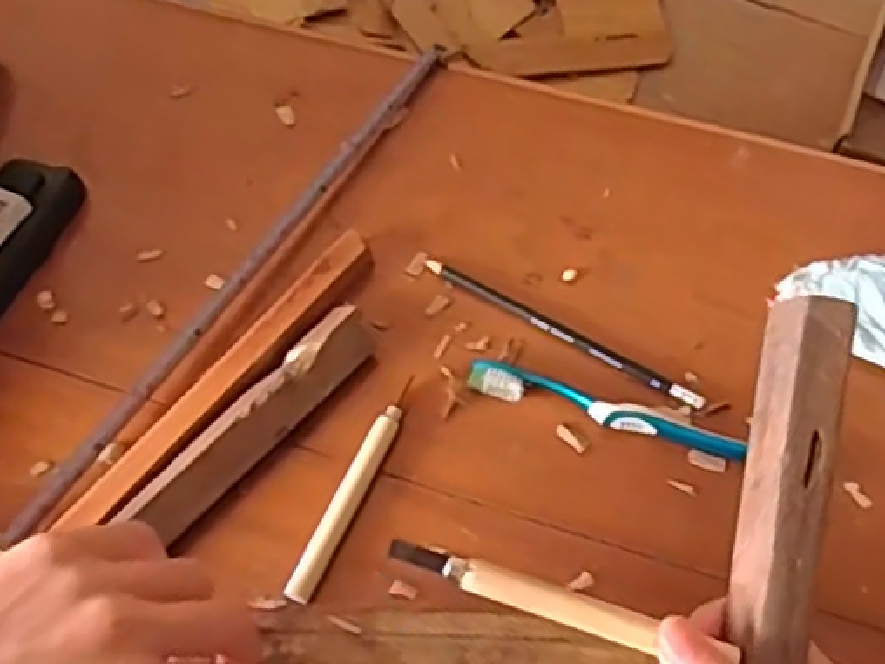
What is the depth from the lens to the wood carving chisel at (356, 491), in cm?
49.5
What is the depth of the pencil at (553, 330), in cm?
54.7
